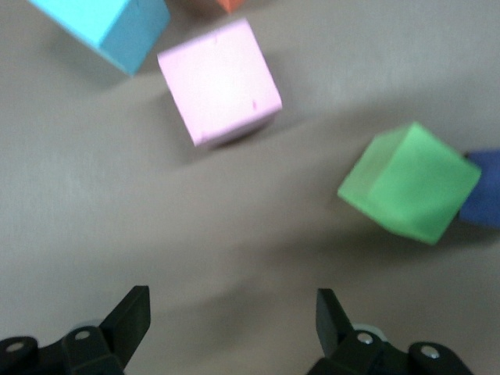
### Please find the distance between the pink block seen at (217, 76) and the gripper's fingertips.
14 cm.

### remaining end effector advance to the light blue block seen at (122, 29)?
5 cm.

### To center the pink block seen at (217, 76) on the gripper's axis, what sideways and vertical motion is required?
Left by 1 cm; up by 13 cm.

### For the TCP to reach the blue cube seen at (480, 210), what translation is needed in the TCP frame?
Right by 20 cm; up by 4 cm; forward by 8 cm.

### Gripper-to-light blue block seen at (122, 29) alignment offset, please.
Left by 8 cm; up by 17 cm.

